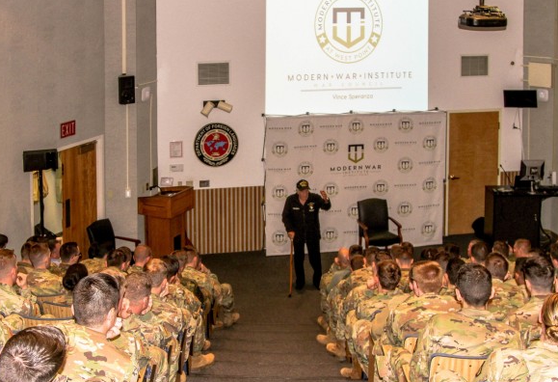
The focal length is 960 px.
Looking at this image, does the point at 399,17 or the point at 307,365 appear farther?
the point at 399,17

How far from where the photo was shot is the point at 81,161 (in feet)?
38.4

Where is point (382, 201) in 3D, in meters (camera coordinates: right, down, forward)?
(1.42, 0.14, 13.20)

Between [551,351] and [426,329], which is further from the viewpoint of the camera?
[426,329]

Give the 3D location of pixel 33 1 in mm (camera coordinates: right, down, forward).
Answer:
(-2543, -1960, 9942)

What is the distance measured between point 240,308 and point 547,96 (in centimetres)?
580

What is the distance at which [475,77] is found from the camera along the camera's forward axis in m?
14.0

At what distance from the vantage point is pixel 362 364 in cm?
748

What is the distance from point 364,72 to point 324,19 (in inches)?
36.6

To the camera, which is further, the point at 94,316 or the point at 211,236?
the point at 211,236

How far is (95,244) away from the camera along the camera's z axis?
10.6 m

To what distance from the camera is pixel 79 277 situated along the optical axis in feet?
23.2

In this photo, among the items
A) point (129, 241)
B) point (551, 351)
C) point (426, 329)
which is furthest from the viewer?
point (129, 241)

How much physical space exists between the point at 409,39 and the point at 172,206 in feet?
13.6

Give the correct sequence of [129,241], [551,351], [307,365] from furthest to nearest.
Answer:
[129,241], [307,365], [551,351]

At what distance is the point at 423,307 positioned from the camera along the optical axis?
6249mm

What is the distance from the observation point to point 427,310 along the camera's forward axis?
6.19 meters

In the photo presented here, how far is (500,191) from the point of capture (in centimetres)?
1287

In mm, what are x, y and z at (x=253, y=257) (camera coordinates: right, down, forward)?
(-350, 923, 13437)

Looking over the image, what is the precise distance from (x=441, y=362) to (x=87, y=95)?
7.44 metres

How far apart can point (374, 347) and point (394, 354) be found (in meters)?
0.58

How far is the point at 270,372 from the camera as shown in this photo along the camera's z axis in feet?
26.7

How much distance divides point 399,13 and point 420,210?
279 cm
